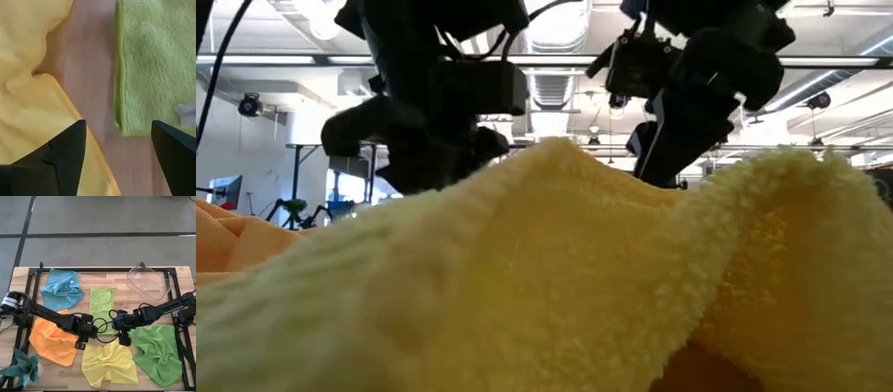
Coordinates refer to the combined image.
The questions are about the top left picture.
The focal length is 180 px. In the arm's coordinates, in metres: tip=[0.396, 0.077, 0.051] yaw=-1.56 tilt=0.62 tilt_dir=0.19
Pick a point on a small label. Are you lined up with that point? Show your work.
Small label: at (190, 113)
Going straight down, the gripper lands at: (126, 132)
Gap right in the image ~ 0.060 m
Gap up in the image ~ 0.017 m
Image right, in the arm's axes = (cos(yaw), sin(yaw)) = (cos(-1.56), sin(-1.56)) = (0.011, -1.000)
Image up, in the arm's axes = (-sin(yaw), cos(yaw)) = (1.000, 0.011)
Move = gap right * image right + gap up * image up = 0.060 * (0.011, -1.000) + 0.017 * (1.000, 0.011) = (0.018, -0.060) m
New position = tip + move = (0.396, 0.077) + (0.018, -0.060) = (0.414, 0.017) m
Length of the move = sqrt(0.018**2 + (-0.060)**2) = 0.063 m
Lined up (within 0.02 m)? 0.063 >= 0.02, so no
